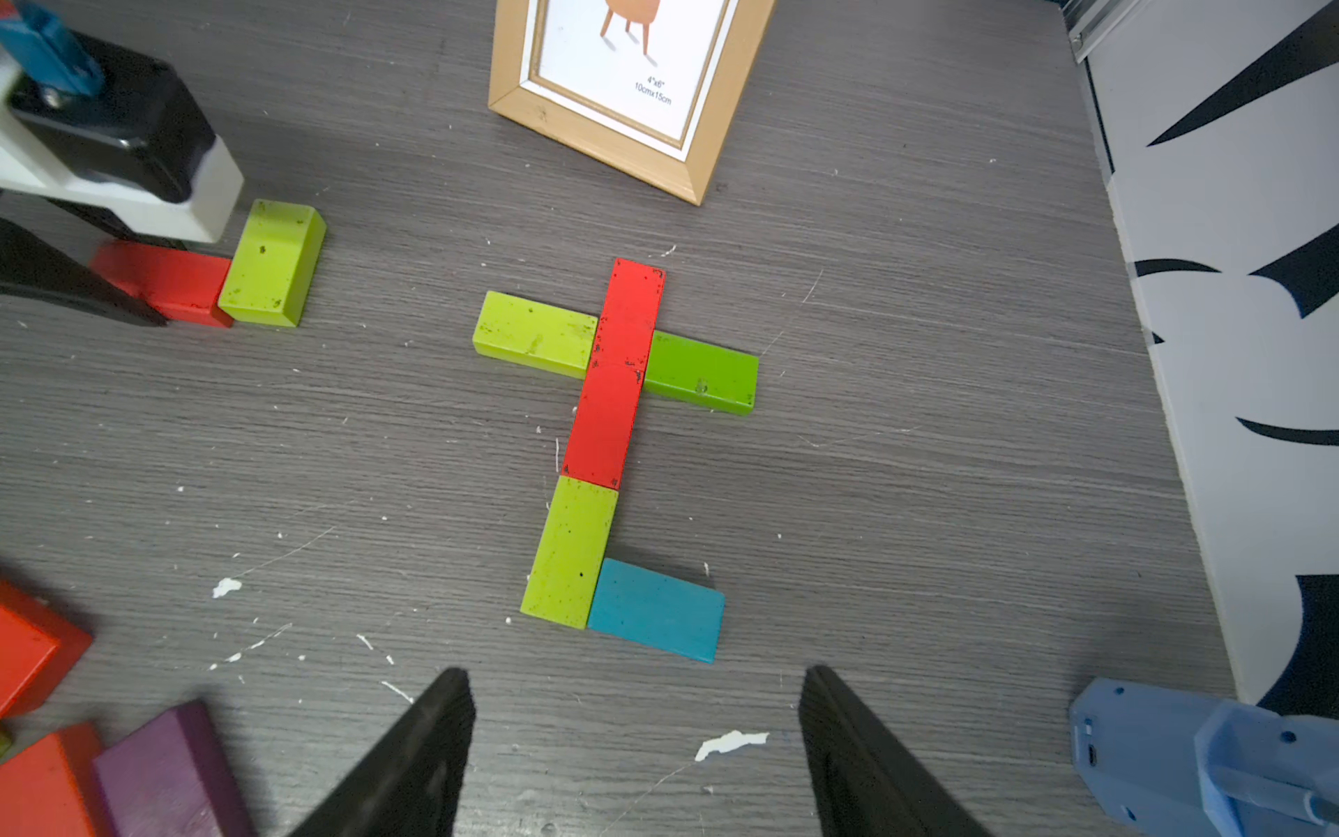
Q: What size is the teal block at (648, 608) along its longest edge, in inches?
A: 2.3 in
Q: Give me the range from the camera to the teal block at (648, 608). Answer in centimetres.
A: 20.7 cm
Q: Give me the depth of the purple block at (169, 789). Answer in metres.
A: 0.171 m
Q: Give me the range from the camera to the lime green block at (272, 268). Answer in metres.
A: 0.234 m
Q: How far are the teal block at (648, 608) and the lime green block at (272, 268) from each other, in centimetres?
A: 24.1 cm
